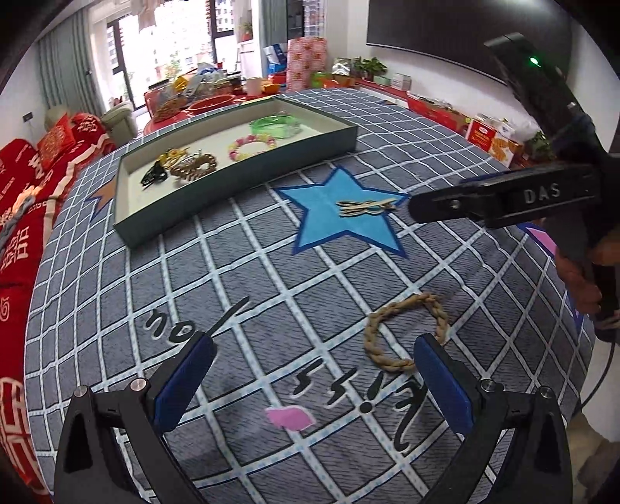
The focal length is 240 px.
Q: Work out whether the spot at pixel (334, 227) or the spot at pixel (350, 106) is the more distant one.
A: The spot at pixel (350, 106)
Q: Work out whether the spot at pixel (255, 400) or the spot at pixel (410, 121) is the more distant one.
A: The spot at pixel (410, 121)
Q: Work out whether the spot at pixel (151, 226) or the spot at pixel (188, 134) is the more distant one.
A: The spot at pixel (188, 134)
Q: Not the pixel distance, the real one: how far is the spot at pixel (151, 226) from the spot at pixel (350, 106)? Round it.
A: About 44 centimeters
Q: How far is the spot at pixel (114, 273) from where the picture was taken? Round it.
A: About 16 centimeters
